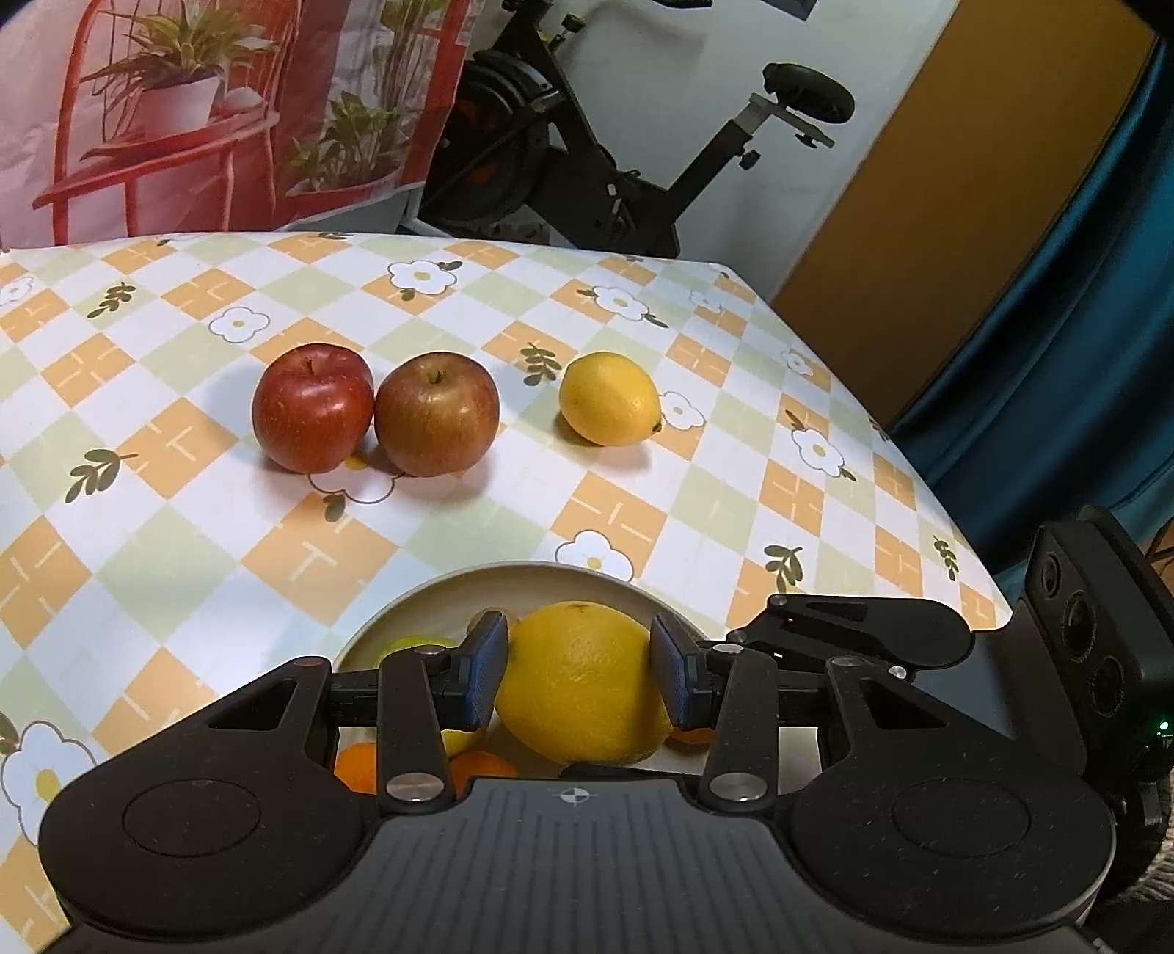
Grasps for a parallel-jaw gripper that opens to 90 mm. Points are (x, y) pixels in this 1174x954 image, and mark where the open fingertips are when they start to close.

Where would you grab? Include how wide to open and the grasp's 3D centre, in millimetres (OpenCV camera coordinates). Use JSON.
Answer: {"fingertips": [[552, 374], [664, 449]], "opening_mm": 84, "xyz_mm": [19, -53, 337]}

